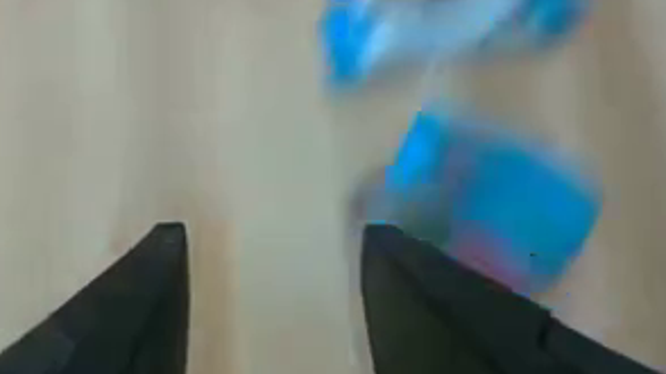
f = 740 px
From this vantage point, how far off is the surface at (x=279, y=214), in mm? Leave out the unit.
270
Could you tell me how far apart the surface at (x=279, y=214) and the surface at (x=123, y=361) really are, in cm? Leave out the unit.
20.6
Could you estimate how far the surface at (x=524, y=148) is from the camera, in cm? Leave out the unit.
28.0
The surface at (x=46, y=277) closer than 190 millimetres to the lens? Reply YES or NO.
NO.
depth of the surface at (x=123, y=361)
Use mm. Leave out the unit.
64
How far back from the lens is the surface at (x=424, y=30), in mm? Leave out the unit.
275
